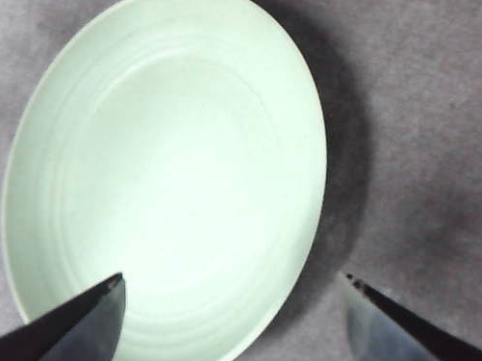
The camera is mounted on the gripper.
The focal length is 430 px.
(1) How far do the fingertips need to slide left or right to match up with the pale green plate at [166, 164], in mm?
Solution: 39 millimetres to the left
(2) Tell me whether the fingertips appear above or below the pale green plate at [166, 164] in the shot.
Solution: below
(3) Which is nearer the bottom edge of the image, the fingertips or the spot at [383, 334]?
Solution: the spot at [383, 334]
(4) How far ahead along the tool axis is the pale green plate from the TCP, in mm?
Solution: around 110 millimetres
